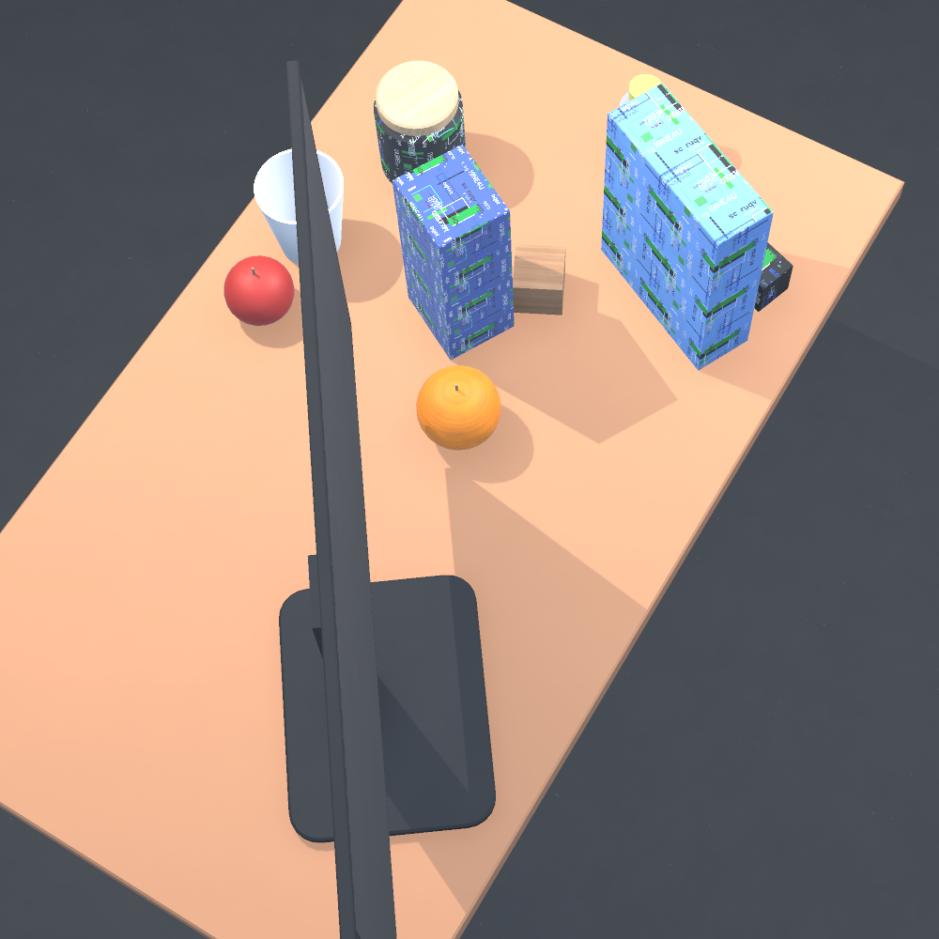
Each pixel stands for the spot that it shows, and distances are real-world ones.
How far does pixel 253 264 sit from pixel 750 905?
1.025 metres

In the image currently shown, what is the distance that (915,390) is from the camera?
2463 millimetres

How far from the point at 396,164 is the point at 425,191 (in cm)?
20.0

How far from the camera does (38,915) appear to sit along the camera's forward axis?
221.7 centimetres

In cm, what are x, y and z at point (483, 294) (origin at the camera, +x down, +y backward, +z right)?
(-15.3, -160.8, 1.2)

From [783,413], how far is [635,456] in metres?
0.870

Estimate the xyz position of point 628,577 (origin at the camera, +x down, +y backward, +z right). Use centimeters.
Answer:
(9.3, -158.5, 13.7)

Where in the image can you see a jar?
(417, 115)

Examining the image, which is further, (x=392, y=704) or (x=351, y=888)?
(x=392, y=704)

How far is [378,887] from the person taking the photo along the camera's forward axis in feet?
3.880

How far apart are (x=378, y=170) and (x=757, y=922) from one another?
1.015 m

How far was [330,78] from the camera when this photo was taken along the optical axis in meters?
2.714

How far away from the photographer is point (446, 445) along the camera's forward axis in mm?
1608

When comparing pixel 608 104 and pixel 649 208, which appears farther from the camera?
pixel 608 104

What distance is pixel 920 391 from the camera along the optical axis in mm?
2462

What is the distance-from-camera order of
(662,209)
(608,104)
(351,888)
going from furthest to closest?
(608,104) > (662,209) > (351,888)

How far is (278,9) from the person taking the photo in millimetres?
2771

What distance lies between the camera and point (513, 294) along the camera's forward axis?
166.8 centimetres
